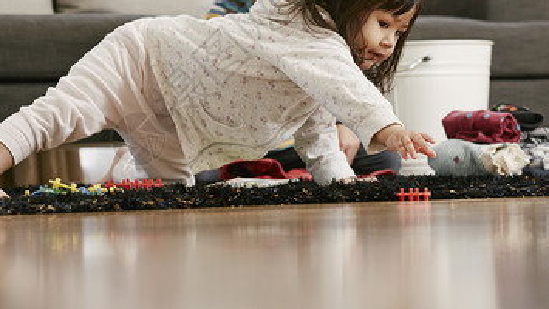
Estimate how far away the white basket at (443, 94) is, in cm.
301.8
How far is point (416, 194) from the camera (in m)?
2.286
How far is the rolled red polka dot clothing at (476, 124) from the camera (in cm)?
271.2
